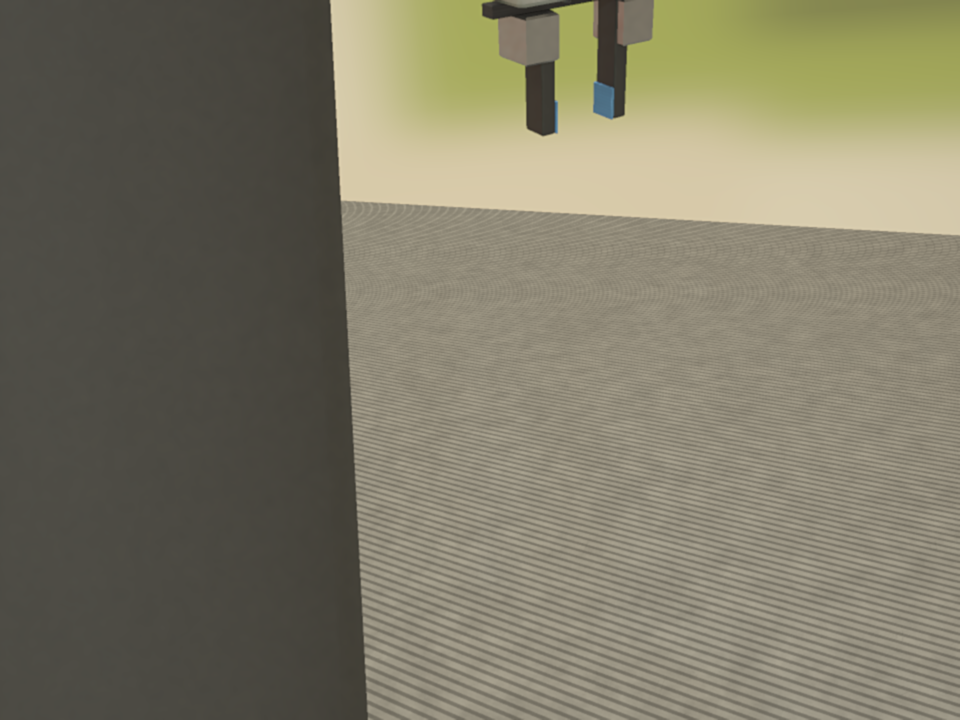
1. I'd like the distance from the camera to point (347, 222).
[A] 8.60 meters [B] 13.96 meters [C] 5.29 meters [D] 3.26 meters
[C]
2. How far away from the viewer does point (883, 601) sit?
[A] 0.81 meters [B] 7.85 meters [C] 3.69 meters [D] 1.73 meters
[D]
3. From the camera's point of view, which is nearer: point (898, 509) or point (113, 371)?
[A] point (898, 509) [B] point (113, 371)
[B]
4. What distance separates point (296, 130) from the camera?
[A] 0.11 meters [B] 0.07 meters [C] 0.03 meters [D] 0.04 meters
[A]
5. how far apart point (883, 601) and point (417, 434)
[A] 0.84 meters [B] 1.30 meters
[B]
